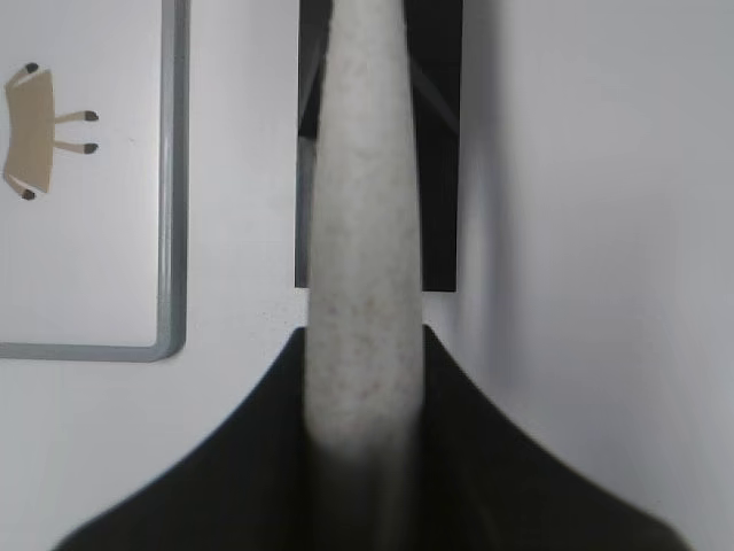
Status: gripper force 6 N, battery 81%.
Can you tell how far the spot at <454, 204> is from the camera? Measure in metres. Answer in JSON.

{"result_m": 0.266}

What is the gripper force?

The gripper force is 6 N.

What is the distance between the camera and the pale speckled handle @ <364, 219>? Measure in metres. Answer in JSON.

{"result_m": 0.081}

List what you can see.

Pale speckled rod, black rectangle, grey-edged white panel, tan cutout shape, dark gripper parts

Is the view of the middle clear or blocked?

Partly blocked

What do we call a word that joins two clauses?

A word that joins two clauses is called a conjunction.

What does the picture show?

A blurry, pale speckled rod-like object stands in front of a black rectangle on a pale surface, with a grey-edged white panel at the left.

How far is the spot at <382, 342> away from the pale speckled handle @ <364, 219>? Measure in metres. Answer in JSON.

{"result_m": 0.018}

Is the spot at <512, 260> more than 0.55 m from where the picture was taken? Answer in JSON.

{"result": false}

